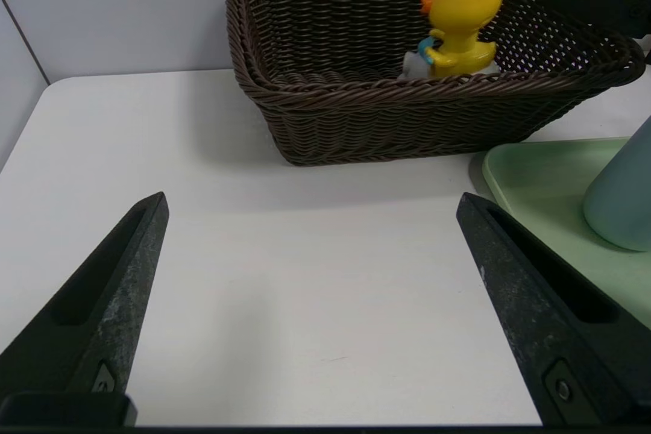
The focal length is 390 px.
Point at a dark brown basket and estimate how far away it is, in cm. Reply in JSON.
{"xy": [414, 114], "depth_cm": 28.4}
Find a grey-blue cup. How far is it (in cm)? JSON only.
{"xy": [631, 192], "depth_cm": 26.0}
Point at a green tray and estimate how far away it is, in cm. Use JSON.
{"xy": [540, 180], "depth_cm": 32.2}
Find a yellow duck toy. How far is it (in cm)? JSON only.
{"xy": [460, 36], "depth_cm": 30.9}
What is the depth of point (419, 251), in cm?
28.7
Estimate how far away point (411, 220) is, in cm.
30.4
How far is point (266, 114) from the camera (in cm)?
27.8
